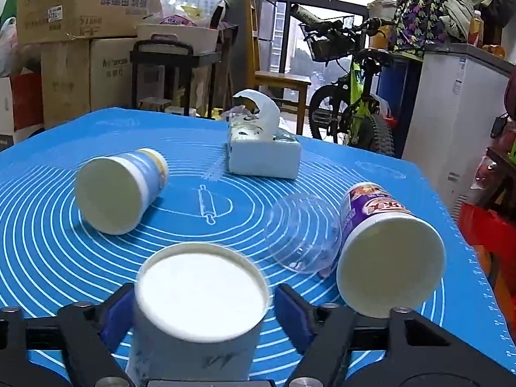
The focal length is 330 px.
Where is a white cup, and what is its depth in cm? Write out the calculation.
Position in the image: (199, 293)
Edges: (133, 309), (262, 323)
Size in the image = √((262 − 133)² + (323 − 309)²) = 130 px
True size ≈ 4.3 cm
Depth = focal length × true size ÷ size in the image = 330 × 4.3 ÷ 130 = 10.9 cm
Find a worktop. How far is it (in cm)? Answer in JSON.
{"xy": [27, 213], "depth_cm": 29.3}
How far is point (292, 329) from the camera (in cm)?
10.9
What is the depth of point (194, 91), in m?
1.455
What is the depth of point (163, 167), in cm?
30.9
